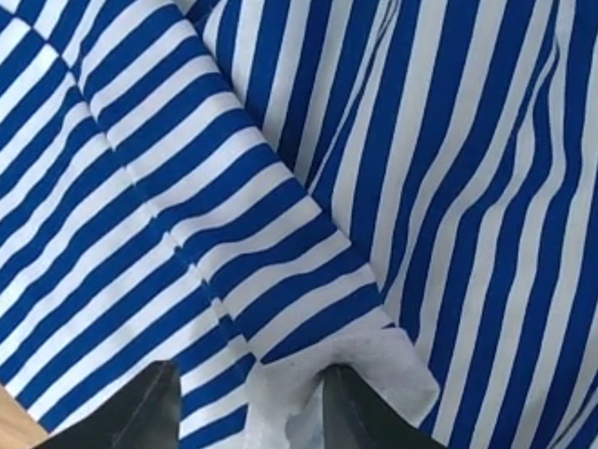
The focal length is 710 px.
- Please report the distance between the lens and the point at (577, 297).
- 0.156 metres
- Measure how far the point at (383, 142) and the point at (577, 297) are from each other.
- 0.054 metres
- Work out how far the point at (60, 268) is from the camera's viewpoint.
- 0.176 metres
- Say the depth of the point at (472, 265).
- 0.161 metres
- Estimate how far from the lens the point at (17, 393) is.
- 0.191 metres
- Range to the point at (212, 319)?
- 0.167 metres
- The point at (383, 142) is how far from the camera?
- 0.154 metres
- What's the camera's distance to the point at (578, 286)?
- 0.155 metres
